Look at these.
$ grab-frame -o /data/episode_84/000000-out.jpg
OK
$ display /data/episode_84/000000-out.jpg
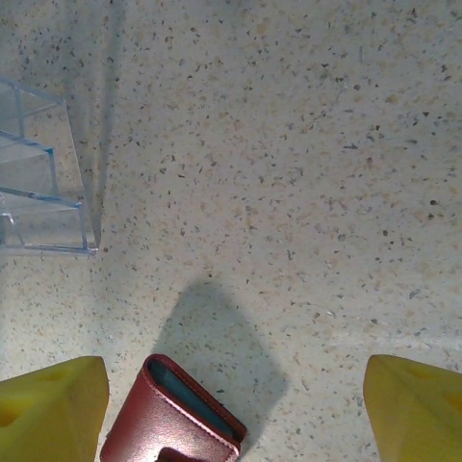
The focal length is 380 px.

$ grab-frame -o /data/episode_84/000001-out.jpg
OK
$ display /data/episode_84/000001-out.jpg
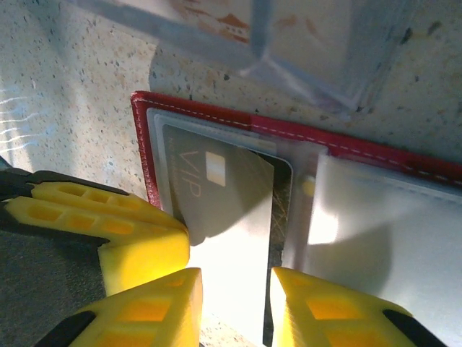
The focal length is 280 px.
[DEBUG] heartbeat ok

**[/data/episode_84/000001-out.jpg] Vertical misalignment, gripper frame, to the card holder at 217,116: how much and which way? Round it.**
5 centimeters up

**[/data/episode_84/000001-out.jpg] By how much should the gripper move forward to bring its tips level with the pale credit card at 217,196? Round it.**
Roughly 2 centimeters

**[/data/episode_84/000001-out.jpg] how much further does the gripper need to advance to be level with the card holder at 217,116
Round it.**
Roughly 2 centimeters

